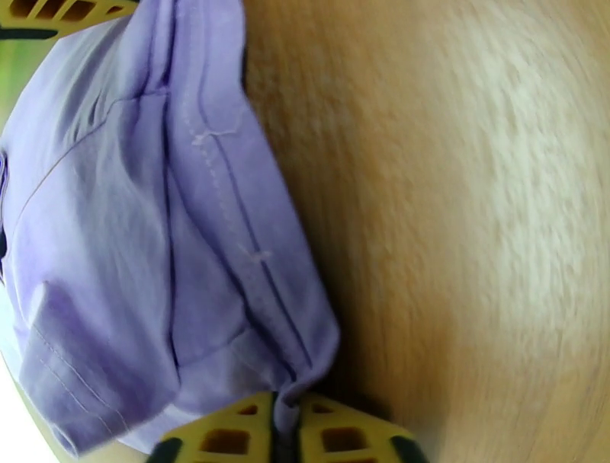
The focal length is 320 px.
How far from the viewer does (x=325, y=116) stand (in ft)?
0.236

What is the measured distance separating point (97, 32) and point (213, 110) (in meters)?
0.085

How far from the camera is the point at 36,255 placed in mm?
128

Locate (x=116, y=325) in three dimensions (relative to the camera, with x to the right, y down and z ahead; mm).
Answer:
(-65, 31, 102)

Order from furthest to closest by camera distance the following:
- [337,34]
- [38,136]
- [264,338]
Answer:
1. [38,136]
2. [264,338]
3. [337,34]

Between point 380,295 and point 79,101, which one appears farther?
point 79,101

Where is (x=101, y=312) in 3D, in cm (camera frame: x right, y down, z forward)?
(-7.3, 2.8, 10.5)

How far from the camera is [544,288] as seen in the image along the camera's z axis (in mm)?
57

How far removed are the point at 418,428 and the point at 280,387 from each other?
44 mm

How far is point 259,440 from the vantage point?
60 mm

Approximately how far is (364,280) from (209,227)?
1.76 inches

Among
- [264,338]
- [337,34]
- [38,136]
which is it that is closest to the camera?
[337,34]

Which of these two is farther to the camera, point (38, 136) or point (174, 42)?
point (38, 136)

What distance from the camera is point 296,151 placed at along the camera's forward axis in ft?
0.252

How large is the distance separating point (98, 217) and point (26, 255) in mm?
89

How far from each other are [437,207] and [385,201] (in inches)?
0.48

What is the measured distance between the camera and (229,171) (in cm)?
8.3

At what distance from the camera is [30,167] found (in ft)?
0.404

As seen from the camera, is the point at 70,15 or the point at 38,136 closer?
the point at 70,15

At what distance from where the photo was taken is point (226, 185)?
84mm

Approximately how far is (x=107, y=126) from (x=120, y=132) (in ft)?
0.040

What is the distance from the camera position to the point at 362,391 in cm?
8.2

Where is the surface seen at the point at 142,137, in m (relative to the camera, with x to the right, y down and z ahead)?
(-0.047, -0.033, 0.090)
